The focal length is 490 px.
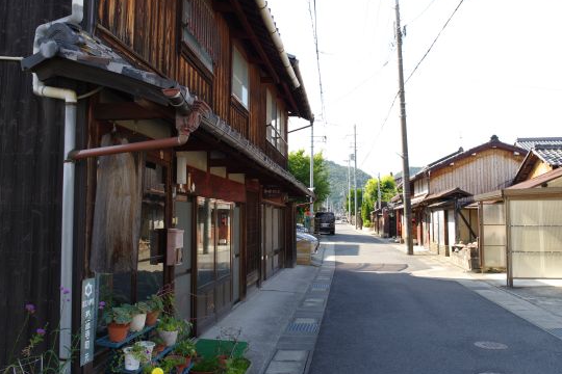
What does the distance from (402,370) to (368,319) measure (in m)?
3.39

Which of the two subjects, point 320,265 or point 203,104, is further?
point 320,265

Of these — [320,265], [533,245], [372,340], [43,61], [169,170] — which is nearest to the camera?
[43,61]

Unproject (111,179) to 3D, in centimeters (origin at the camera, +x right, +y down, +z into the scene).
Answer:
(-140, -7, 403)

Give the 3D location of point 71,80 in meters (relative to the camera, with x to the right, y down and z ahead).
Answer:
(-1.73, -0.88, 3.98)

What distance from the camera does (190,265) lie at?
7679 mm

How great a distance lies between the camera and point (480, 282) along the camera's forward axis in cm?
1593

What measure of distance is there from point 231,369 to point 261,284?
850cm

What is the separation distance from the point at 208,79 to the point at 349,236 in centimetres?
4471

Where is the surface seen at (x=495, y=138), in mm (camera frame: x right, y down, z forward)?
(13004, -2934, 29411)

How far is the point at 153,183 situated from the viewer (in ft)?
19.2

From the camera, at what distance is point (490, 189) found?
28840mm

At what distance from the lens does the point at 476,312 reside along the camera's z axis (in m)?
10.8

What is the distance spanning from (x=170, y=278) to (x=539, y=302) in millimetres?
9762

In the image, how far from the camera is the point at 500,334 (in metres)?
8.79

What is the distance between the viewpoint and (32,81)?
412 centimetres

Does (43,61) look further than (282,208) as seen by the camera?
No

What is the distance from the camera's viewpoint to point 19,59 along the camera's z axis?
166 inches

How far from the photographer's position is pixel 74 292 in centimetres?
395

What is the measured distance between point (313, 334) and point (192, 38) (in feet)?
17.8

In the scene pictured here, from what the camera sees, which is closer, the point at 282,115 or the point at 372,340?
the point at 372,340

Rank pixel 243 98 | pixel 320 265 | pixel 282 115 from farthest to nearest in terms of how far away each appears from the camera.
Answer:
pixel 320 265 > pixel 282 115 > pixel 243 98

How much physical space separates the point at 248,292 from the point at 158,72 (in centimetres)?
775
